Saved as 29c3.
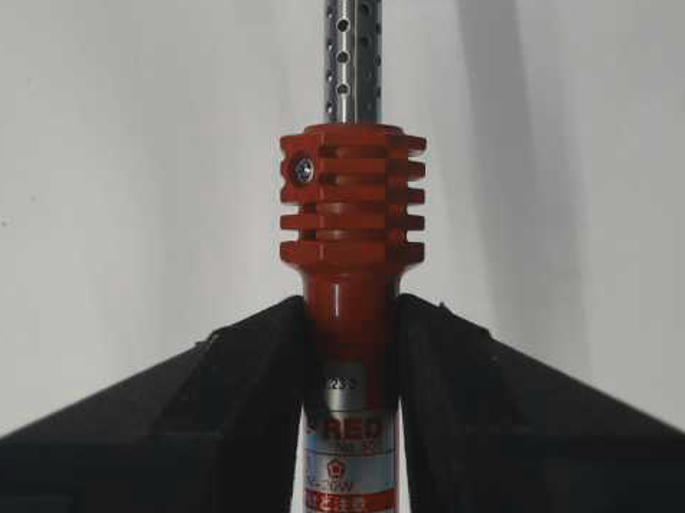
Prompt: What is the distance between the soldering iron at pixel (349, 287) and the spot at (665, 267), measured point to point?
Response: 4.4 inches

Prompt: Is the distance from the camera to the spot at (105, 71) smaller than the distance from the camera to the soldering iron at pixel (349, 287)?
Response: Nope

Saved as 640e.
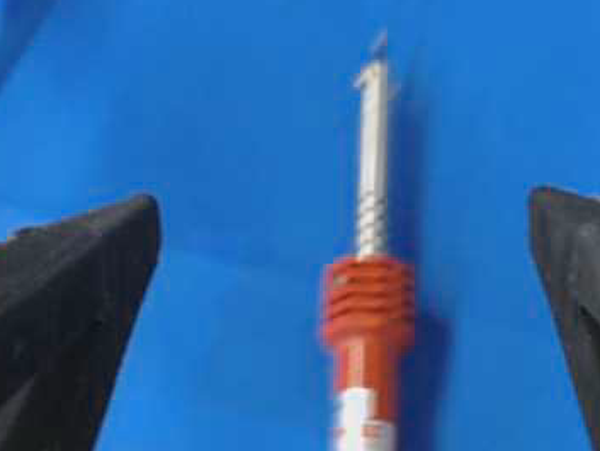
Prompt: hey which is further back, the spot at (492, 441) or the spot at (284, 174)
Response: The spot at (284, 174)

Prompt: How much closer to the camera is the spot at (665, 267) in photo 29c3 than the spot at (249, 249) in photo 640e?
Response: 4.3 inches

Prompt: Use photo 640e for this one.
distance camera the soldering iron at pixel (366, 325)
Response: 11.4 inches

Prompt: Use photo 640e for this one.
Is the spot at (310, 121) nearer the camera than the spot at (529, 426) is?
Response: Nope

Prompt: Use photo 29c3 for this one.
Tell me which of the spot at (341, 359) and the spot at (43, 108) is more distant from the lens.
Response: The spot at (43, 108)

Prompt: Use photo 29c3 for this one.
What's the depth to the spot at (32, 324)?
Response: 9.1 inches

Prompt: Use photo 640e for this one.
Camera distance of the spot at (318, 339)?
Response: 12.6 inches

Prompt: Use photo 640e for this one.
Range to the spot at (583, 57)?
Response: 14.0 inches

